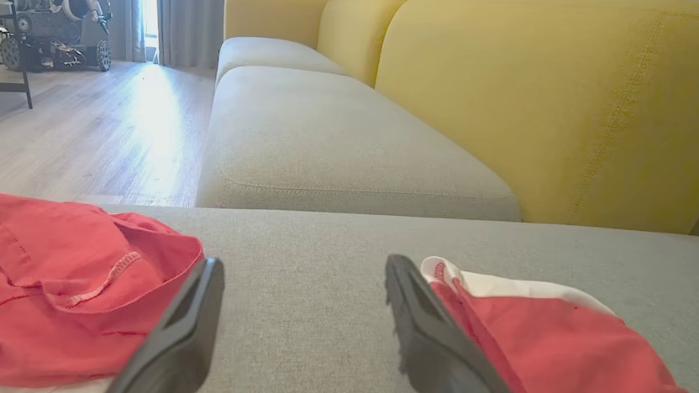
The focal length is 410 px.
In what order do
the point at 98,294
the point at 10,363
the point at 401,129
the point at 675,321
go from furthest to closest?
the point at 401,129 → the point at 675,321 → the point at 98,294 → the point at 10,363

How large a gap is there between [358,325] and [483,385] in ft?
0.78

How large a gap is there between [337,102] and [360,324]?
0.89 meters

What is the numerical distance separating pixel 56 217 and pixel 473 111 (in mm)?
916

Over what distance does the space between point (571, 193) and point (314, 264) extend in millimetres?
563

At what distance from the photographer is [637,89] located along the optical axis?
0.67 metres

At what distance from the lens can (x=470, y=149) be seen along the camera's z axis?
1.00m

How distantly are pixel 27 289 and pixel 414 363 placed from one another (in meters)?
0.25

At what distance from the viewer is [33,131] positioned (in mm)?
1574

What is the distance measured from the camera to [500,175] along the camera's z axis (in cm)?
89.3

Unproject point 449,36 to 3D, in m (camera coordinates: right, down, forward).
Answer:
(0.264, -0.428, 1.175)

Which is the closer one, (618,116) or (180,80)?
(618,116)

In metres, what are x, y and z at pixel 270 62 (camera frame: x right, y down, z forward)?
(-0.330, -0.559, 1.741)

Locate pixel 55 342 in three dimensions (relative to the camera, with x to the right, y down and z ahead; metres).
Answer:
(-0.166, 0.082, 0.206)

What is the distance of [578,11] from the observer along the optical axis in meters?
0.78

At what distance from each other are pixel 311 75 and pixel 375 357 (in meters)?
1.31

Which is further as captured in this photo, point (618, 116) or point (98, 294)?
point (618, 116)

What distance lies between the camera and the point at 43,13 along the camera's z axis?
2670 mm

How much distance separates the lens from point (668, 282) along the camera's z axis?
1.444ft

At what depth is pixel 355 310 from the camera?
12.24 inches

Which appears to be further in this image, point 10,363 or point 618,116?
point 618,116

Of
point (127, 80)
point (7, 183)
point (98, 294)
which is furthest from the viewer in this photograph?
point (127, 80)

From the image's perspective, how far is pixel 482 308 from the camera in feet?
0.76
